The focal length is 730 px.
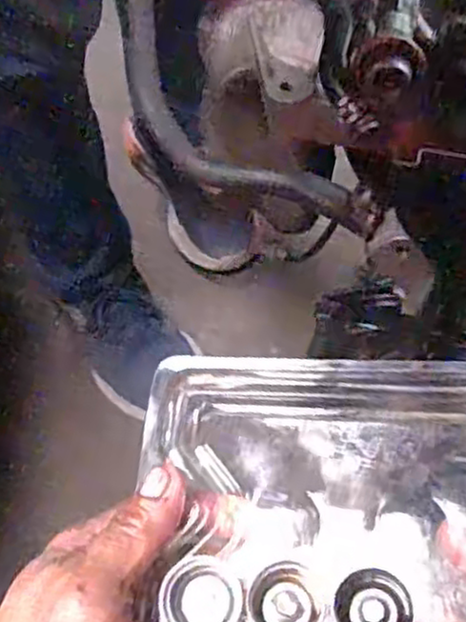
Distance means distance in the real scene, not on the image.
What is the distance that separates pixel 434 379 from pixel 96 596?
0.173m

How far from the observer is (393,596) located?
11.38 inches

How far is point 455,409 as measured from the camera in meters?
0.326

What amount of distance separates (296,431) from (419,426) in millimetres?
56

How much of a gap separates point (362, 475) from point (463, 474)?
0.044 meters

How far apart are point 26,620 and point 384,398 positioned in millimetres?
176

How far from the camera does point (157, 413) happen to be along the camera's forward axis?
330mm

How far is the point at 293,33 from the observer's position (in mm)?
425

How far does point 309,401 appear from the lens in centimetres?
33.7

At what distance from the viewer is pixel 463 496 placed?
312 mm

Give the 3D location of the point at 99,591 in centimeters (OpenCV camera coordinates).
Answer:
(-4.8, 10.2, 26.4)

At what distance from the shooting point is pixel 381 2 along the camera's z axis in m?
0.374

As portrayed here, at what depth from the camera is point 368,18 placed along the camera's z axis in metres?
0.371

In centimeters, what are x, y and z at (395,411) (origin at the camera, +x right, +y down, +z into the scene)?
(7.5, 4.6, 33.1)

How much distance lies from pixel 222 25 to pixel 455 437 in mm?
294

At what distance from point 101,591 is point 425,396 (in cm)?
16.4

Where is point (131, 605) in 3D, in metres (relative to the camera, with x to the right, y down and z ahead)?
(-0.039, 0.113, 0.277)

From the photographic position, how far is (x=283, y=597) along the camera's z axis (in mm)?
300
